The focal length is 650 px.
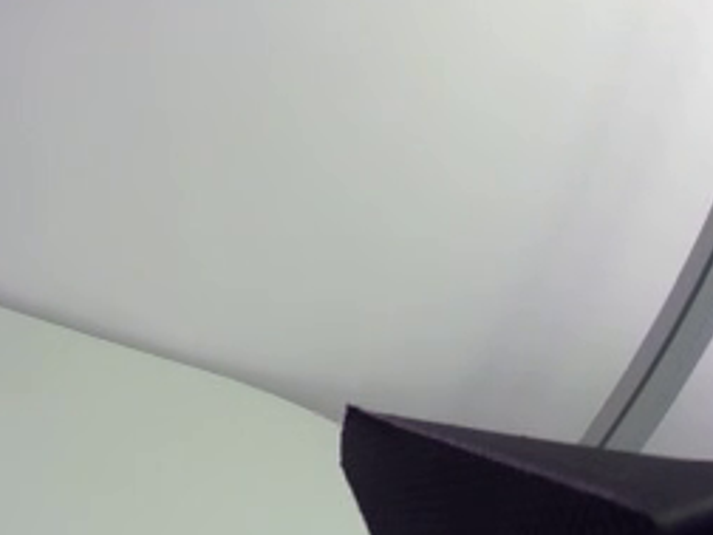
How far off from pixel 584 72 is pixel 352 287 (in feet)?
1.34

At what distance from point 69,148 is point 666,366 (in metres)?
0.71

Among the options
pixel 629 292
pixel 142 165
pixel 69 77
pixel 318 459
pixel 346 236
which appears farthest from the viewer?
pixel 629 292

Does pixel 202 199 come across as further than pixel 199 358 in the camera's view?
No

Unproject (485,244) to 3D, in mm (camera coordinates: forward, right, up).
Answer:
(824, 168, 28)

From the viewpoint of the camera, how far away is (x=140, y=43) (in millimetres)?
620

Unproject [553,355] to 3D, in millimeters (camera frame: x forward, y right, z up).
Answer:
(931, 301, -127)

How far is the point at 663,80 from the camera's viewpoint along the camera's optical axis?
802mm

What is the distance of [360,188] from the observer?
29.52 inches

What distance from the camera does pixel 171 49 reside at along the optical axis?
63.1 cm

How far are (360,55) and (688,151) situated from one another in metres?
0.53

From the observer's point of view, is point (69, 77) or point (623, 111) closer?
point (69, 77)

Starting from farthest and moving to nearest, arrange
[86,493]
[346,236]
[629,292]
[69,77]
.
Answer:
1. [629,292]
2. [346,236]
3. [69,77]
4. [86,493]

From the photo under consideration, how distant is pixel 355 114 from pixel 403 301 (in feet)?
0.81

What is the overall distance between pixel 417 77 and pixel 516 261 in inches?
11.07

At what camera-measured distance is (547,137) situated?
786 mm

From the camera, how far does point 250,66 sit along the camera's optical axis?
661 mm

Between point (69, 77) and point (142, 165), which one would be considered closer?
point (69, 77)

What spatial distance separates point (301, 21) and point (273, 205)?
0.21 metres

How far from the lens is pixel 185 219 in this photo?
27.93 inches

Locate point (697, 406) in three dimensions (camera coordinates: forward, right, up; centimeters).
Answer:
(108.7, 67.0, -25.1)

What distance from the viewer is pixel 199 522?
0.54 metres

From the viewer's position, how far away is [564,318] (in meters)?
0.91
